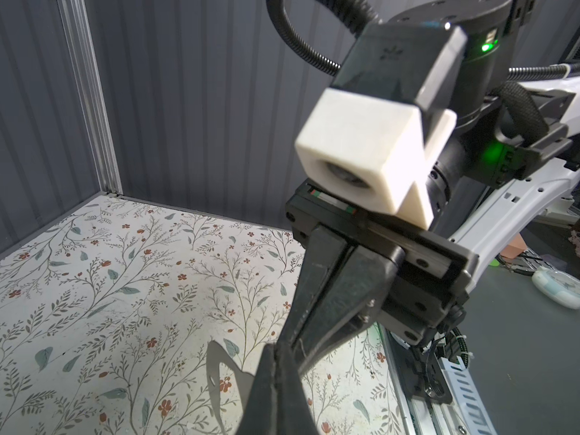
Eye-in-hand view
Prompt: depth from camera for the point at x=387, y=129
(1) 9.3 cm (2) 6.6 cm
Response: 2

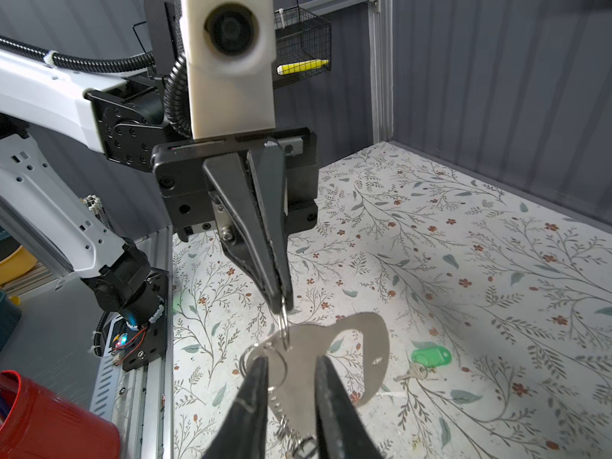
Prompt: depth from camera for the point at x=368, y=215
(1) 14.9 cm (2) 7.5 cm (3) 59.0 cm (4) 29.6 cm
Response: 3

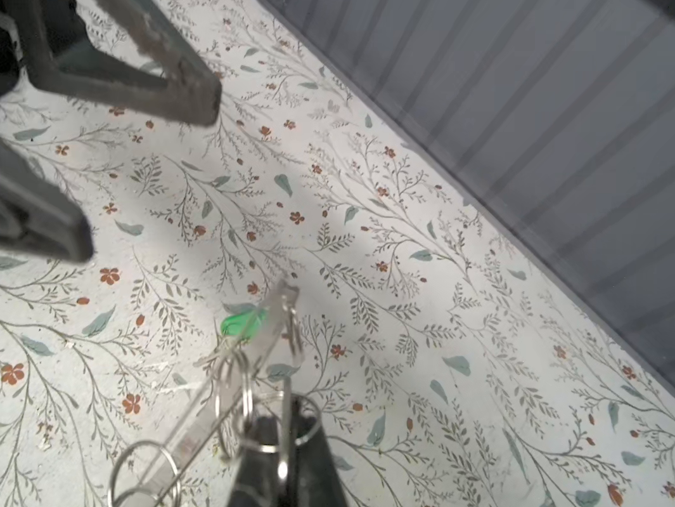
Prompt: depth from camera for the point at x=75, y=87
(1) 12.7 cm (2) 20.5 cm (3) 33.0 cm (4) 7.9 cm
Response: 1

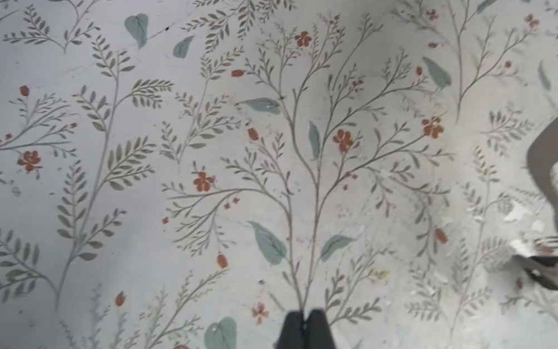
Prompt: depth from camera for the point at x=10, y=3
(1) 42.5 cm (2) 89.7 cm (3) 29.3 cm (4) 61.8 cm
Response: 3

